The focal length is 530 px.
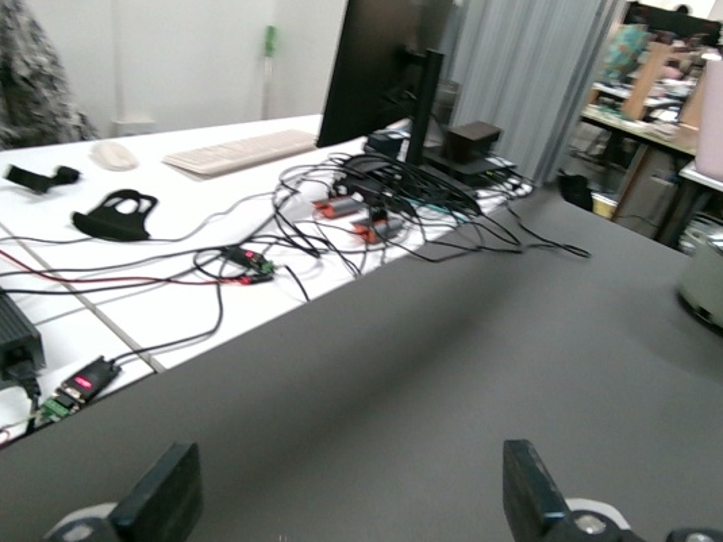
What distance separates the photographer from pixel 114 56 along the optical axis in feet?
6.926

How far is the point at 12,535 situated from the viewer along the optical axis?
1.449 ft

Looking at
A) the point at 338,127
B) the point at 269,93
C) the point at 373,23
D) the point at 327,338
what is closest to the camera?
the point at 327,338

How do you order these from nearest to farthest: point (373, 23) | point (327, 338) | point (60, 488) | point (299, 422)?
point (60, 488) → point (299, 422) → point (327, 338) → point (373, 23)

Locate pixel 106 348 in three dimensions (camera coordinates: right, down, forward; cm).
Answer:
(-30.8, 9.3, 64.4)

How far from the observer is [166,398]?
59.1cm

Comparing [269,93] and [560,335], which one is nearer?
[560,335]

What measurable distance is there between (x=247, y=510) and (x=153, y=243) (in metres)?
0.506

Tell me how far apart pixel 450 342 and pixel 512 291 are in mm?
231

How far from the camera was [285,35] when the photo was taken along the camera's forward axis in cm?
260.1

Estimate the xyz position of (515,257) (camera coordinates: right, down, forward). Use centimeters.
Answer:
(31.6, -2.7, 105.9)

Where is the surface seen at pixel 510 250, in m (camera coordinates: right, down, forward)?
(0.312, -0.042, 1.085)

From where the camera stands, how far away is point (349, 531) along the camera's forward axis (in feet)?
1.622

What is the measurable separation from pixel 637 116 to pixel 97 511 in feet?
9.410

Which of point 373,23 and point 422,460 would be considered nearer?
point 422,460

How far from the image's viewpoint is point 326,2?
2.405m

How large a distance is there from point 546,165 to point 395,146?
424 millimetres

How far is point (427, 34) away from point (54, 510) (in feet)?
3.505

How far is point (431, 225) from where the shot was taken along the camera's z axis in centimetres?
110.8

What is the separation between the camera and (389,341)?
75.2cm

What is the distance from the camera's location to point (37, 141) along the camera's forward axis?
54.43 inches

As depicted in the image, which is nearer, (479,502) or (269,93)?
(479,502)

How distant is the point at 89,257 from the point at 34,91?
787mm
